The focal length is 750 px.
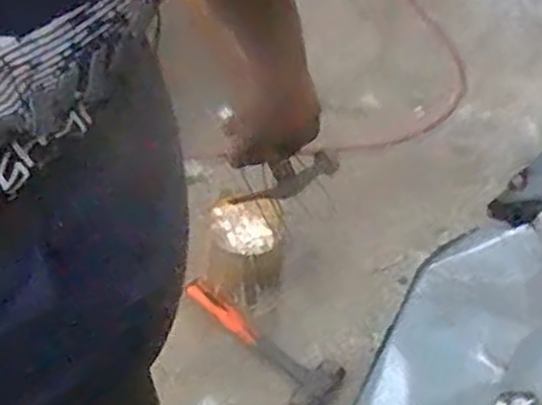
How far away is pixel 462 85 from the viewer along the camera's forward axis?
2.03 meters

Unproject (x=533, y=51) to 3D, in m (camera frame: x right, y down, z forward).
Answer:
(0.703, -0.405, 2.085)

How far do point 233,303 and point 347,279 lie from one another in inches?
10.54

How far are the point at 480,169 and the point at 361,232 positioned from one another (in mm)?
294

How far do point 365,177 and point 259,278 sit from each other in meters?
0.42

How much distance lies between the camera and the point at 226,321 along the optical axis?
1.46 m

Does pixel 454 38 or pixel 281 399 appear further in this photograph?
pixel 454 38

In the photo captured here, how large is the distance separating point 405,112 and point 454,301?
1316 millimetres

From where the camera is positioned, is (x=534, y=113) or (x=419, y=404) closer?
(x=419, y=404)

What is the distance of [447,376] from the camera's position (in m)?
0.52

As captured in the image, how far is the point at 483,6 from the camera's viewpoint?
87.02 inches

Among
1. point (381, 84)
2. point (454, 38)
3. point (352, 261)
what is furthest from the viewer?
point (454, 38)

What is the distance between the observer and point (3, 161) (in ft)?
0.99

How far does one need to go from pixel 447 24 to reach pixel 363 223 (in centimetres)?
78.5

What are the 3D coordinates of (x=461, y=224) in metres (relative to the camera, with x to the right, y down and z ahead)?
(0.406, 0.047, 1.631)

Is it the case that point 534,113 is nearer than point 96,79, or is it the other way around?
point 96,79

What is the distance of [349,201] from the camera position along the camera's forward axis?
5.694ft

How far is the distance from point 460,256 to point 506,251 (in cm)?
3.6

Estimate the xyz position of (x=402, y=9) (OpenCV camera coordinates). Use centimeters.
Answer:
(37.2, -55.1, 219.4)

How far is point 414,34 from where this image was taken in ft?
7.08

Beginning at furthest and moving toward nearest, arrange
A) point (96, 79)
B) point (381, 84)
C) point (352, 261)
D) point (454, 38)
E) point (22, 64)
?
point (454, 38) > point (381, 84) > point (352, 261) > point (96, 79) > point (22, 64)

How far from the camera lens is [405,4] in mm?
2182

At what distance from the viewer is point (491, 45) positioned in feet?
6.99
